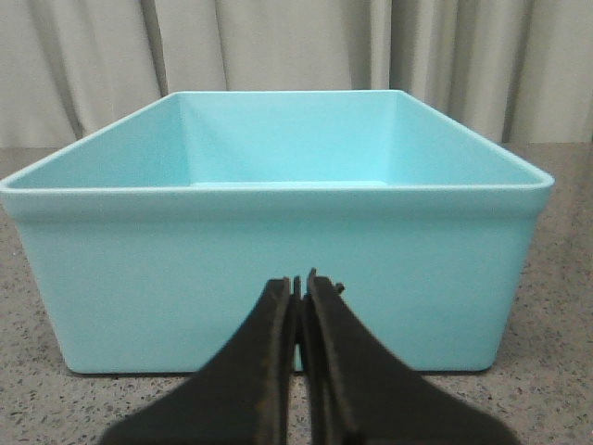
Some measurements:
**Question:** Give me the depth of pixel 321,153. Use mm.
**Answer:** Estimated at 500 millimetres.

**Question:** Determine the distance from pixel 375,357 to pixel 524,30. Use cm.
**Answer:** It comes to 71.7 centimetres.

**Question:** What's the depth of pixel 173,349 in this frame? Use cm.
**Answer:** I'd say 22.5 centimetres.

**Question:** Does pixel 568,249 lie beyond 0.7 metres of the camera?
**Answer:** No

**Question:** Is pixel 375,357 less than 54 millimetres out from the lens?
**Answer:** No

